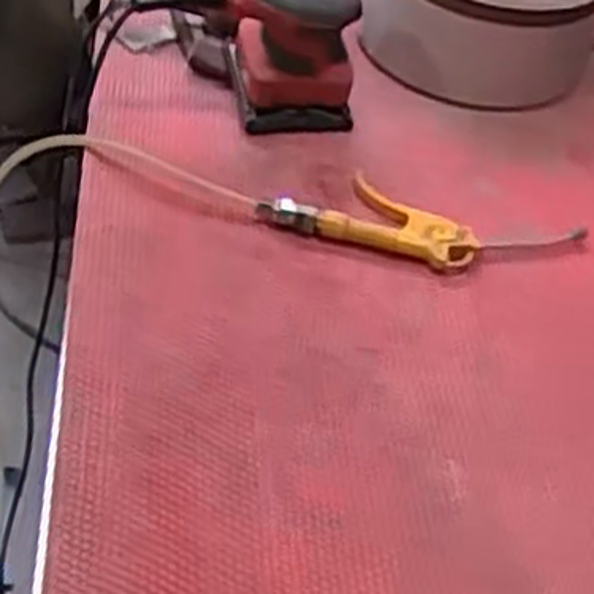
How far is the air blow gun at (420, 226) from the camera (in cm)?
91.8
